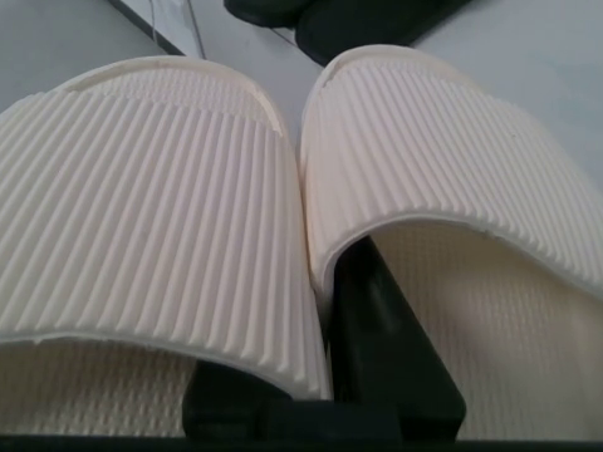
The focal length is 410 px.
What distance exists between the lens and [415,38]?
30.9 centimetres

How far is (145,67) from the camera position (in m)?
0.137

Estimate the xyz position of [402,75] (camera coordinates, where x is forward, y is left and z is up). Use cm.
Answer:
(13.8, -3.4, 5.0)

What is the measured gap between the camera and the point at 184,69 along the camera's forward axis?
0.142 meters

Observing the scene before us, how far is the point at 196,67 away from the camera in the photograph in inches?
5.67

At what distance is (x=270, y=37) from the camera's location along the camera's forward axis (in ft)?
1.193

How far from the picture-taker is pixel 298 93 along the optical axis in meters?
0.396

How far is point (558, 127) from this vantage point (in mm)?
281

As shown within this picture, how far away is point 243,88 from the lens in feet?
0.476

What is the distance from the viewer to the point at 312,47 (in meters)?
0.313

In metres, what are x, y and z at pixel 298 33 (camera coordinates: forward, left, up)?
(0.319, 0.003, 0.152)

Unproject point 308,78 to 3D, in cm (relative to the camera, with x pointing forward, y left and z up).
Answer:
(36.5, -0.5, 13.3)
